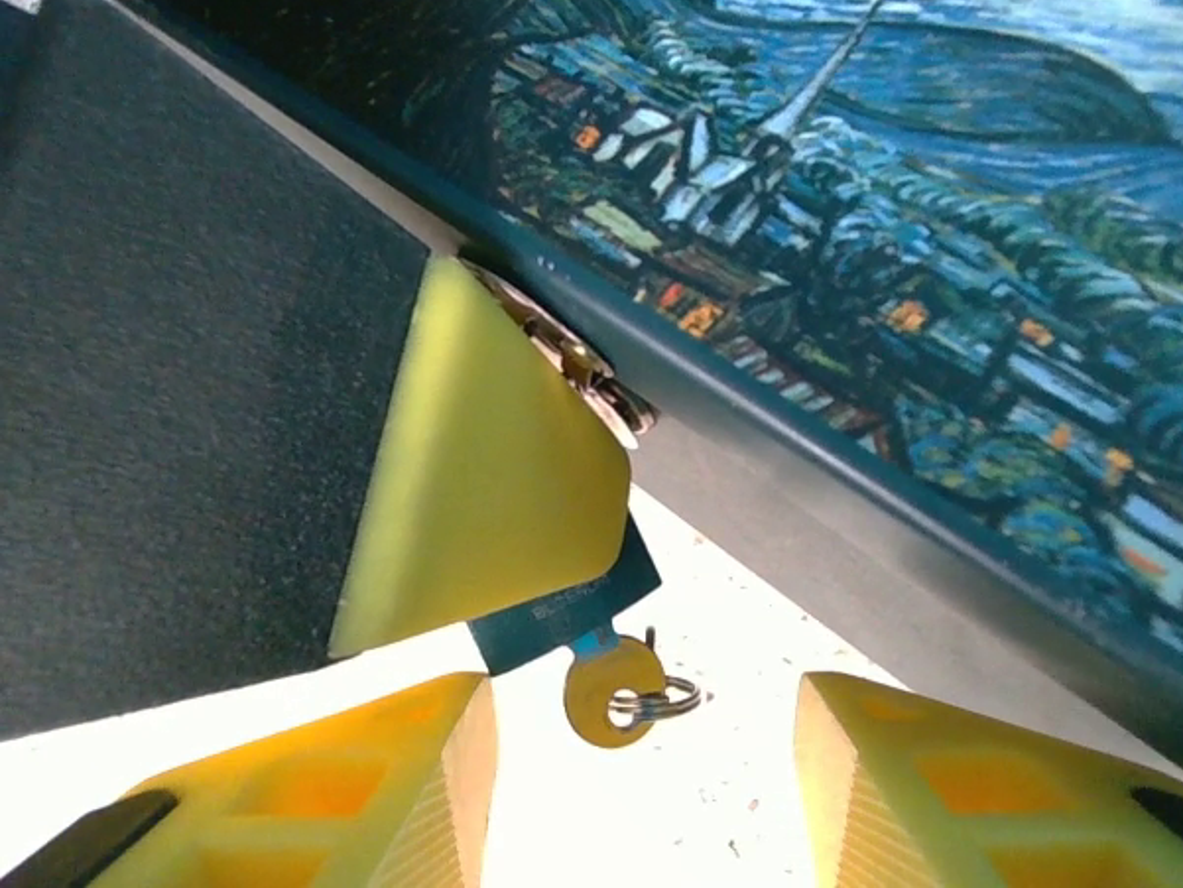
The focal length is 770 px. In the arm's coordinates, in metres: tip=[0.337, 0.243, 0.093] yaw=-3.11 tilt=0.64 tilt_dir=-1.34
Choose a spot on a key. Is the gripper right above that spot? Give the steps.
Key: at (615, 696)
Where the gripper would land: (651, 700)
Gap right in the picture ≈ -0.004 m
Gap up in the picture ≈ 0.000 m
Picture right, in the arm's axes = (cos(yaw), sin(yaw)) = (cos(-3.11), sin(-3.11)) = (-1.000, -0.032)
Picture up, in the arm's axes = (-sin(yaw), cos(yaw)) = (0.032, -1.000)
Move = gap right × picture right + gap up × picture up = -0.004 × (-1.000, -0.032) + 0.000 × (0.032, -1.000) = (0.004, 0.000) m
Goal = tip + move = (0.337, 0.243) + (0.004, 0.000) = (0.341, 0.243) m
Distance to move = √(0.004² + 0.000²) = 0.004 m
Lined up (within 0.02 m)? 0.004 < 0.02, so yes
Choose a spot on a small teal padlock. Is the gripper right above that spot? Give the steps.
Small teal padlock: at (561, 623)
Where the gripper would land: (651, 700)
Gap right in the picture ≈ -0.009 m
Gap up in the picture ≈ 0.010 m
Picture right, in the arm's axes = (cos(yaw), sin(yaw)) = (cos(-3.11), sin(-3.11)) = (-1.000, -0.032)
Picture up, in the arm's axes = (-sin(yaw), cos(yaw)) = (0.032, -1.000)
Move = gap right × picture right + gap up × picture up = -0.009 × (-1.000, -0.032) + 0.010 × (0.032, -1.000) = (0.009, -0.010) m
Goal = tip + move = (0.337, 0.243) + (0.009, -0.010) = (0.346, 0.233) m
Distance to move = √(0.009² + (-0.010)²) = 0.013 m
Lined up (within 0.02 m)? 0.013 < 0.02, so yes
